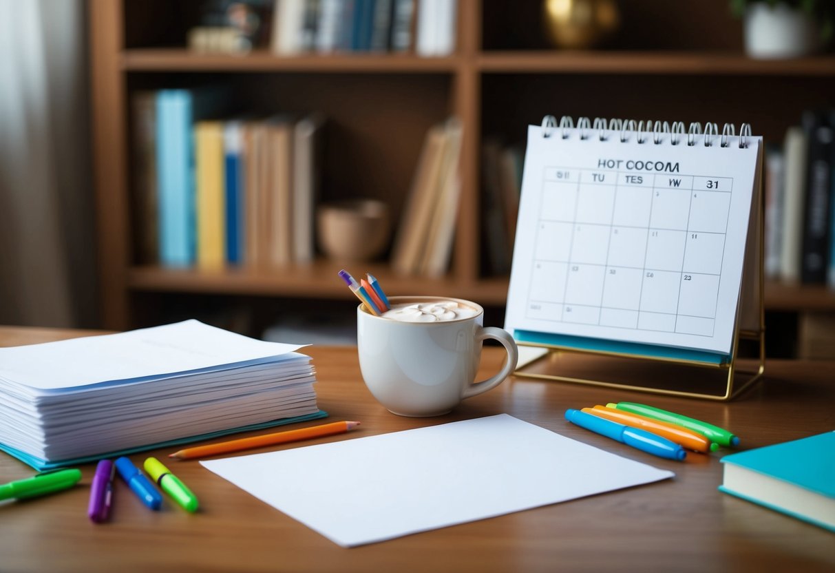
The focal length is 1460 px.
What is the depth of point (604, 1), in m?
1.949
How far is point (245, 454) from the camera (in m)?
1.036
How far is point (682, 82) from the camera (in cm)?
210.9
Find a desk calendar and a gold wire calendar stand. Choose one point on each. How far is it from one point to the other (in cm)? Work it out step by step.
Desk calendar: pixel (635, 238), depth ≈ 120.4 cm
Gold wire calendar stand: pixel (669, 368), depth ≈ 124.8 cm
Offset in the image plane ≈ 11.5 cm
Depth offset = 124.8 − 120.4 = 4.4 cm
Straight-line distance = √(offset in the image plane² + depth offset²) = √(11.5² + 4.4²) = 12.3 cm
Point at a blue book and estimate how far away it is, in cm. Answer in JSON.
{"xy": [176, 178], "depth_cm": 204.7}
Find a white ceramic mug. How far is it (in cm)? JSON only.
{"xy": [427, 358], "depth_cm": 108.4}
